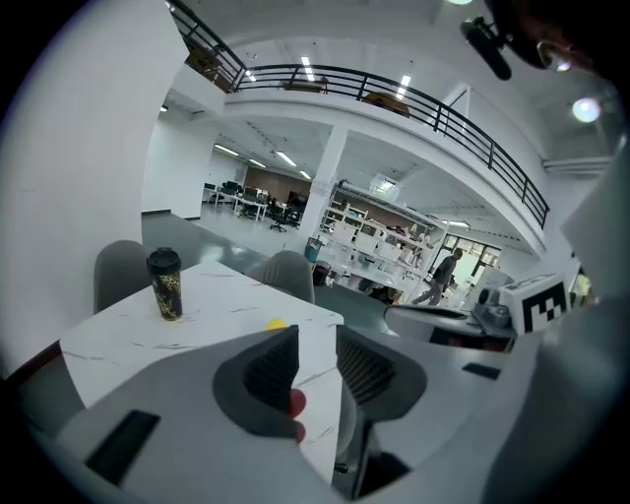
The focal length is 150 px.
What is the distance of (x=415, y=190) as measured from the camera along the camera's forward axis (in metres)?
3.490

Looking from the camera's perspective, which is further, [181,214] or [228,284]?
[181,214]

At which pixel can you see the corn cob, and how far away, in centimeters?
(276, 322), 40.8 centimeters

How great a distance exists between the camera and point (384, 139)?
1683 mm

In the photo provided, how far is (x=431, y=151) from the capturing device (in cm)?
157.2

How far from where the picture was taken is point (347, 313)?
190.9cm

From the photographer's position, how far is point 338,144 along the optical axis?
1838mm

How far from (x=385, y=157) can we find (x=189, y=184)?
188.18 inches

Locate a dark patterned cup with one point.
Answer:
[164, 284]

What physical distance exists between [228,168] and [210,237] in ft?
12.611

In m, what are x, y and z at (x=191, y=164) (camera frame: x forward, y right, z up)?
(2.802, -3.181, 2.248)

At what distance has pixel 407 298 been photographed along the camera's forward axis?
2.426 m

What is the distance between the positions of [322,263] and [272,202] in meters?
4.426

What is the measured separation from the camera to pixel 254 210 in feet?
18.426

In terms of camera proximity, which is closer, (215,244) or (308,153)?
(215,244)

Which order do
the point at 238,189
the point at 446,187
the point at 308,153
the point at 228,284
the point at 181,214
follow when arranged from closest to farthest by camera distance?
the point at 228,284 < the point at 446,187 < the point at 181,214 < the point at 308,153 < the point at 238,189

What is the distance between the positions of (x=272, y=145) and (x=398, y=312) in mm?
5294

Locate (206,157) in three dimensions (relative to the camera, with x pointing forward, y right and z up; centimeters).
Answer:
(311.9, -301.3, 260.6)

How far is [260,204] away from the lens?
5.247 metres
